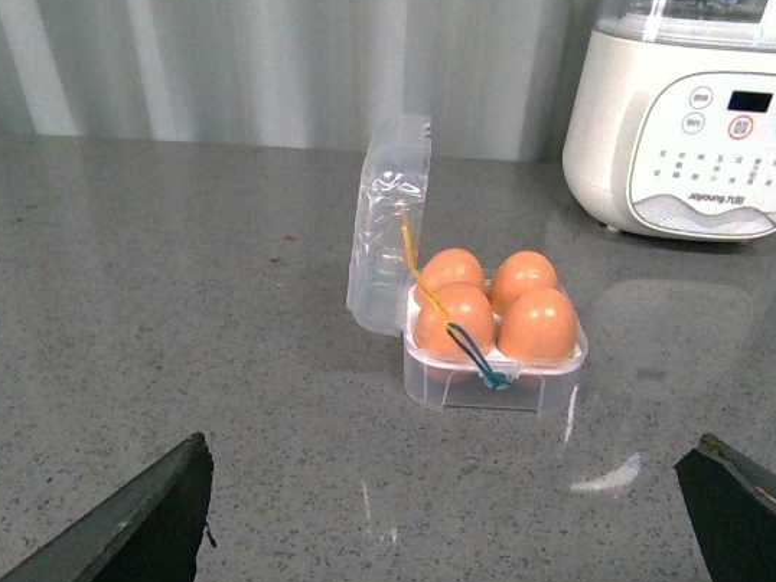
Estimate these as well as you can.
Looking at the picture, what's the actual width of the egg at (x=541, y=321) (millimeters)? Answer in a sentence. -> In reality, the egg at (x=541, y=321) is 39 mm wide.
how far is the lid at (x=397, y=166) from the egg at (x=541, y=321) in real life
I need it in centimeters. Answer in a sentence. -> In the real scene, the egg at (x=541, y=321) and the lid at (x=397, y=166) are separated by 11.0 cm, point to point.
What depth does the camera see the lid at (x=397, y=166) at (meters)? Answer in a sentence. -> The range from the camera to the lid at (x=397, y=166) is 0.262 m.
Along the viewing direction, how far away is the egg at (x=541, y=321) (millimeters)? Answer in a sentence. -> The depth of the egg at (x=541, y=321) is 301 mm.
